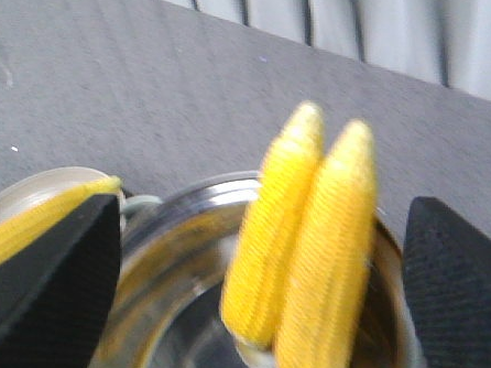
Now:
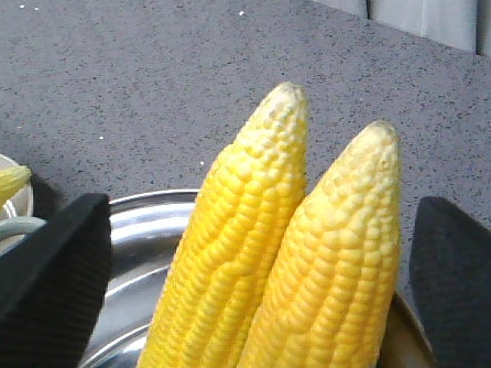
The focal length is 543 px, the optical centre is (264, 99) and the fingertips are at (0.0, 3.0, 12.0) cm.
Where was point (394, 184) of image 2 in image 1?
[372, 152]
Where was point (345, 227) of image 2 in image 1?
[346, 174]
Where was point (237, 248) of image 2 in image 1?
[288, 194]
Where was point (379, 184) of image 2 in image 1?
[363, 151]
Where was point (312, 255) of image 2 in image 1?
[330, 190]
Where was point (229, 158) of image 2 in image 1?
[280, 144]
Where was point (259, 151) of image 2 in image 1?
[297, 139]
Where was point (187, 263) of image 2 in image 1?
[259, 206]
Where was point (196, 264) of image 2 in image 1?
[265, 206]
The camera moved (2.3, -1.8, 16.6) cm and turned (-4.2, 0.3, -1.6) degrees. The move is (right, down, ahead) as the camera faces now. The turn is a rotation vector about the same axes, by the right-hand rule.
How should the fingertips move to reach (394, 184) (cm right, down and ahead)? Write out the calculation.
Match in image 1: (372, 152)
Lens distortion: small
With the camera's turn undone = (372, 152) rotated by (4.2, -0.3, 1.6) degrees = (368, 115)
Parallax in y = 115 − 184 = -69 px
Pixels from centre = 115 − 99 = 16 px
Depth = (focal length × move down − pixels from centre × move ahead) ÷ parallax = (543 × (-1.8) − 16 × 16.6) ÷ (-69) = (-977.4 − 265.6) ÷ (-69) = -1243 ÷ (-69) = 18.0 cm
Right of the camera = (x − centre x) × depth ÷ focal length = (394 − 264) × 18.0 ÷ 543 = 4.3 cm
Down from the camera = (y − centre y) × depth ÷ focal length = (184 − 99) × 18.0 ÷ 543 = 2.8 cm
Offset = (right, down, depth) − fingertips = (4.3, 2.8, 18.0) − (0.0, 3.0, 12.0) = (4.3, -0.2, 6.0) cm
If I closed now, would that point be between the fingertips? no
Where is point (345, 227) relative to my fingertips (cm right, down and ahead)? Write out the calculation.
Match in image 1: (346, 174)
Lens distortion: small
With the camera's turn undone = (346, 174) rotated by (4.2, -0.3, 1.6) degrees = (341, 136)
Parallax in y = 136 − 227 = -91 px
Pixels from centre = 136 − 99 = 37 px
Depth = (focal length × move down − pixels from centre × move ahead) ÷ parallax = (543 × (-1.8) − 37 × 16.6) ÷ (-91) = (-977.4 − 614.2) ÷ (-91) = -1591.6 ÷ (-91) = 17.5 cm
Right of the camera = (x − centre x) × depth ÷ focal length = (345 − 264) × 17.5 ÷ 543 = 2.6 cm
Down from the camera = (y − centre y) × depth ÷ focal length = (227 − 99) × 17.5 ÷ 543 = 4.1 cm
Offset = (right, down, depth) − fingertips = (2.6, 4.1, 17.5) − (0.0, 3.0, 12.0) = (2.6, 1.1, 5.5) cm
If I closed now, would that point be between the fingertips? no
